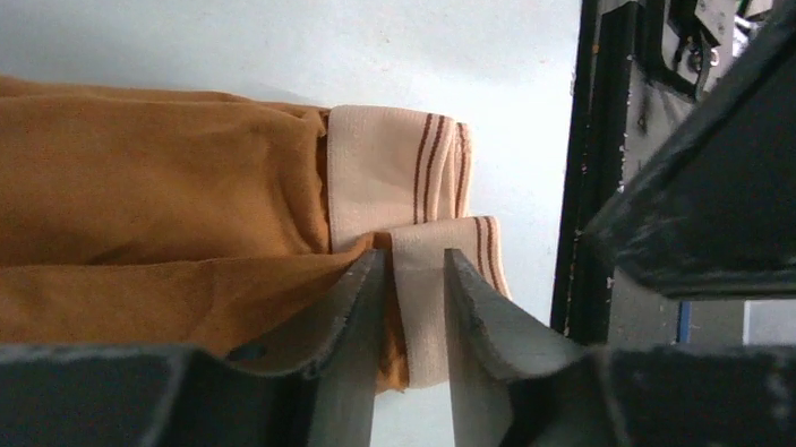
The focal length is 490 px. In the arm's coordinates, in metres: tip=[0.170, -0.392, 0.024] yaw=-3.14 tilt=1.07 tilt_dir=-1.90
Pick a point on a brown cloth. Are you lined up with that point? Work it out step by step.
Brown cloth: at (129, 203)
Going straight down, the gripper lands at: (409, 261)
Error right in the picture: about -0.075 m
Error up in the picture: about 0.014 m
Picture right, in the arm's axes = (cos(yaw), sin(yaw)) = (cos(-3.14), sin(-3.14)) = (-1.000, -0.002)
Picture up, in the arm's axes = (-sin(yaw), cos(yaw)) = (0.002, -1.000)
Move = error right * picture right + error up * picture up = -0.075 * (-1.000, -0.002) + 0.014 * (0.002, -1.000) = (0.075, -0.014) m
Goal = tip + move = (0.170, -0.392) + (0.075, -0.014) = (0.245, -0.406) m
Distance to move = sqrt(0.075^2 + (-0.014)^2) = 0.076 m
Lined up (within 0.02 m)? 0.076 >= 0.02, so no
